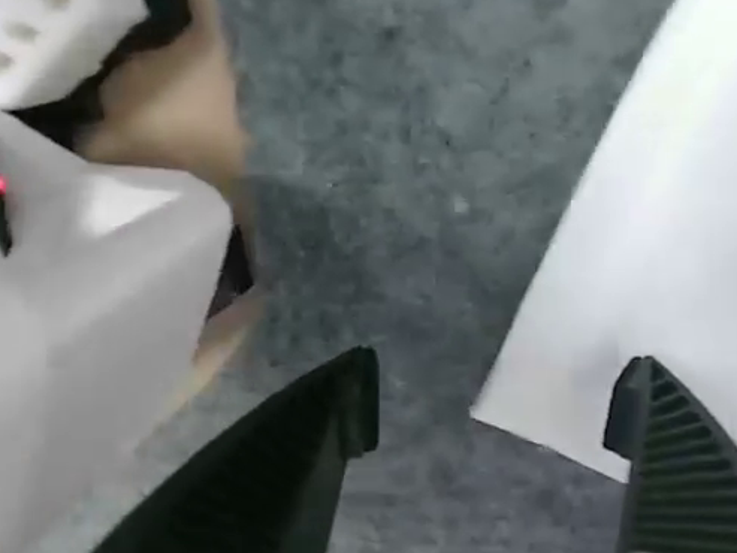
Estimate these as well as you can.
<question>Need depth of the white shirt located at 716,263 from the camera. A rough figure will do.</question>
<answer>13 centimeters.</answer>
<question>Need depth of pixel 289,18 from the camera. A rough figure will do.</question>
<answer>12 centimeters.</answer>
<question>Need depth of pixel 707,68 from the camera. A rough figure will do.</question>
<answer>11 centimeters.</answer>
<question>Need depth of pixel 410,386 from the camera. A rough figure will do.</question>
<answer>15 centimeters.</answer>
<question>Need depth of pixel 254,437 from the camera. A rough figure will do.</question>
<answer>10 centimeters.</answer>
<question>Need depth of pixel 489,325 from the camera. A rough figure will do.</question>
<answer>14 centimeters.</answer>
